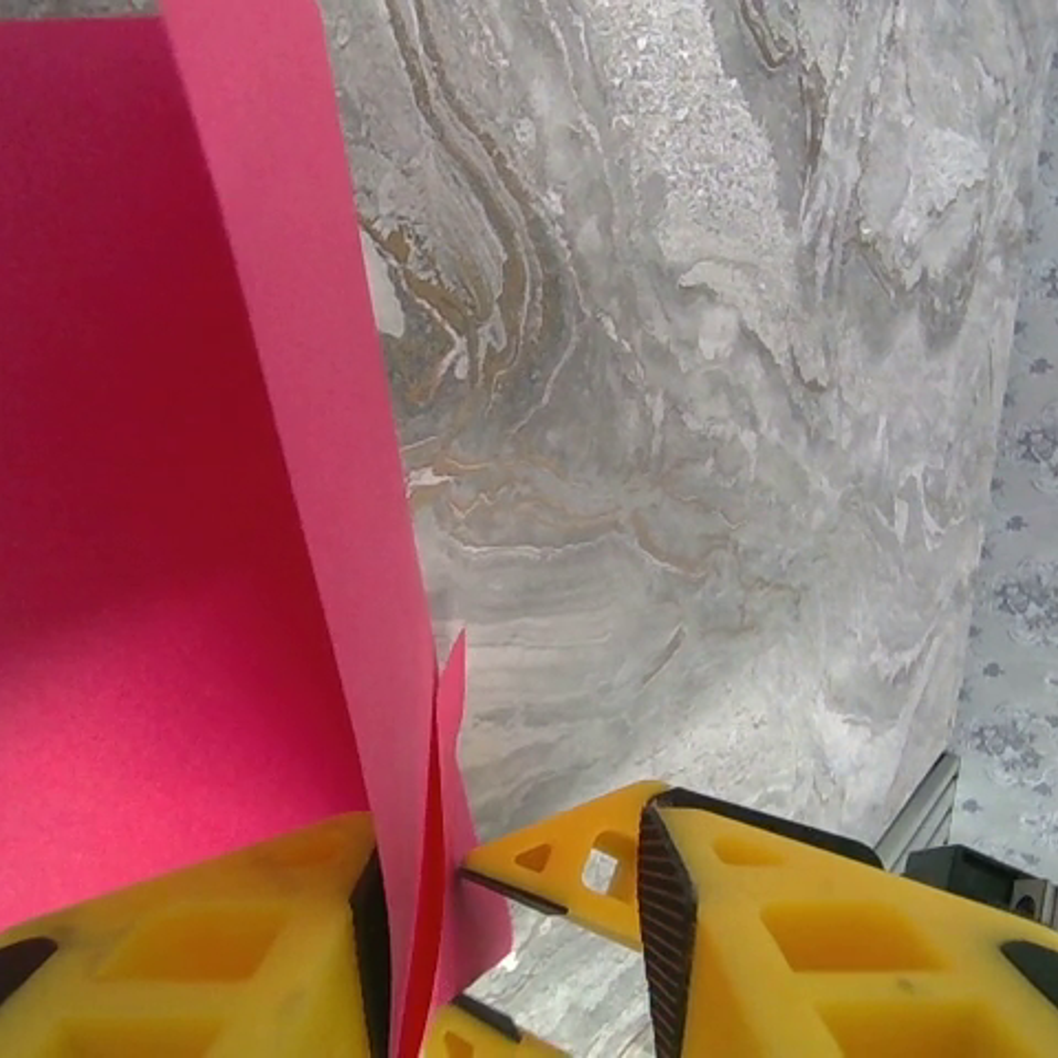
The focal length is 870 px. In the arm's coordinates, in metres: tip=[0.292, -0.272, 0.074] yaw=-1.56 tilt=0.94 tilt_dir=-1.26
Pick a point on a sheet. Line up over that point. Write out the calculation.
Sheet: pixel (65, 441)
Spot straight below the gripper: (274, 745)
Gap right in the picture ≈ -0.021 m
Gap up in the picture ≈ 0.044 m
Picture right, in the arm's axes = (cos(yaw), sin(yaw)) = (cos(-1.56), sin(-1.56)) = (0.011, -1.000)
Picture up, in the arm's axes = (-sin(yaw), cos(yaw)) = (1.000, 0.011)
Move = gap right * picture right + gap up * picture up = -0.021 * (0.011, -1.000) + 0.044 * (1.000, 0.011) = (0.044, 0.021) m
Target = tip + move = (0.292, -0.272) + (0.044, 0.021) = (0.336, -0.251) m
Distance to move = sqrt(0.044^2 + 0.021^2) = 0.049 m
Lined up to begin with (within 0.02 m)? 0.049 >= 0.02, so no
